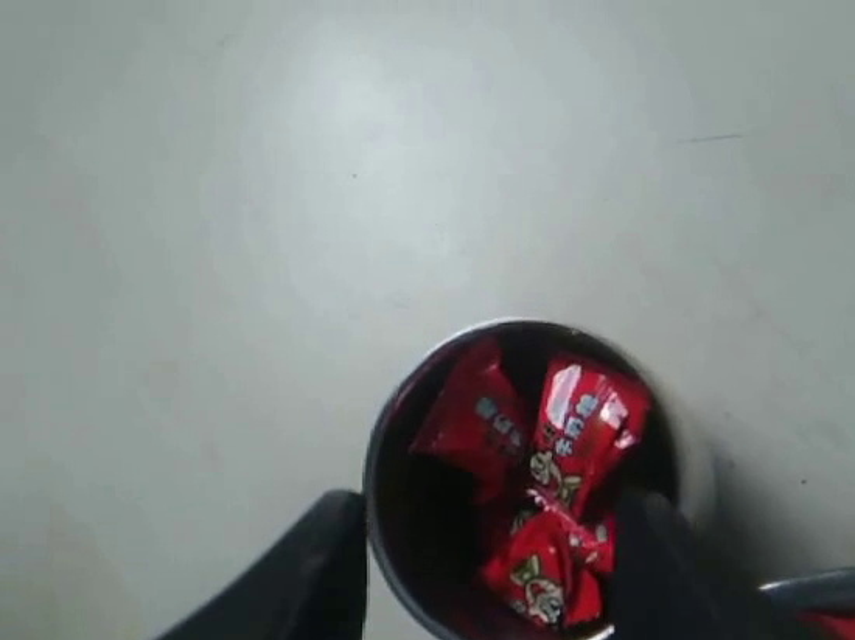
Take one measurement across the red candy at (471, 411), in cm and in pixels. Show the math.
Real size ≈ 2.1 cm
Edge pixels: (442, 393), (524, 444)
Size in pixels = √((524 - 442)² + (444 - 393)²) = 97 px
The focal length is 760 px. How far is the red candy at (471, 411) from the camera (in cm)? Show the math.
Distance from the camera = focal length × real size / size in pixels = 760 × 2.1 / 97 = 16.5 cm
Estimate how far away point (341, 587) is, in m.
0.096
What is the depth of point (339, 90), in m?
0.274
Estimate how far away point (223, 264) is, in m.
0.275
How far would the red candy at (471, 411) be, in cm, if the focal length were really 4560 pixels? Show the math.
Distance from the camera = focal length × real size / size in pixels = 4560 × 2.1 / 97 = 98.7 cm
